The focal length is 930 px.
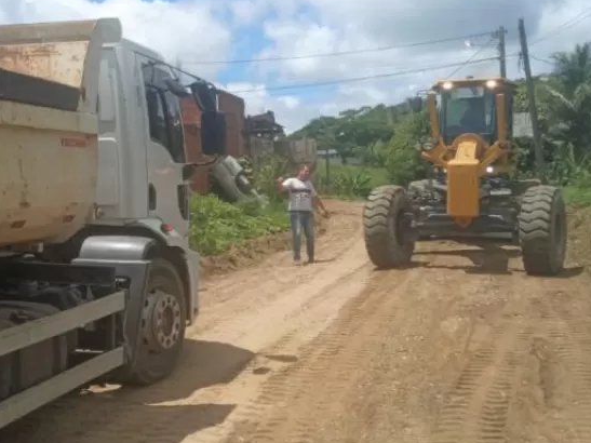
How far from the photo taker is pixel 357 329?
962 cm

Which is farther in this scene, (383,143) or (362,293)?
(383,143)

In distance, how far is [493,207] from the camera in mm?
14156

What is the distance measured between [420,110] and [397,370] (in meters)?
8.78

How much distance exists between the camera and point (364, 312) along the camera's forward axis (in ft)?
34.6

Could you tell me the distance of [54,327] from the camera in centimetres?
551

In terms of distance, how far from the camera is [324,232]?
2178cm

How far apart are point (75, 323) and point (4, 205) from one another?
0.96m

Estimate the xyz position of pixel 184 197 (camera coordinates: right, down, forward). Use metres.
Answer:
(-1.00, -0.22, 8.35)

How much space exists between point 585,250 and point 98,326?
1131 centimetres

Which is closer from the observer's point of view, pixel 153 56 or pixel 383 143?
pixel 153 56

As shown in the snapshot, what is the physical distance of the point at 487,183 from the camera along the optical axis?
580 inches

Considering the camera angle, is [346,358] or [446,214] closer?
[346,358]

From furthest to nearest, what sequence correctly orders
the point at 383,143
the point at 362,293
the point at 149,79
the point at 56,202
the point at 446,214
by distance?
the point at 383,143
the point at 446,214
the point at 362,293
the point at 149,79
the point at 56,202

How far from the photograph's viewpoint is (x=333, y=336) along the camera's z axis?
9.24 metres

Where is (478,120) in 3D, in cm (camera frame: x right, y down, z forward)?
(298, -165, 1532)

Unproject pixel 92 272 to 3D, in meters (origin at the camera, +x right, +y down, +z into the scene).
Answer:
(-1.43, 0.36, 6.54)

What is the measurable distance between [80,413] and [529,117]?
2610cm

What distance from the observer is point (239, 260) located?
1554 cm

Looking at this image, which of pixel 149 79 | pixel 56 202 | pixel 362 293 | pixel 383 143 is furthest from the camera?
pixel 383 143

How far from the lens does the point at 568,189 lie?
87.0 feet

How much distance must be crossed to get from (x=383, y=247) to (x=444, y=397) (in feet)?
23.0

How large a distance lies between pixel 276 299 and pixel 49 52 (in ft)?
18.9
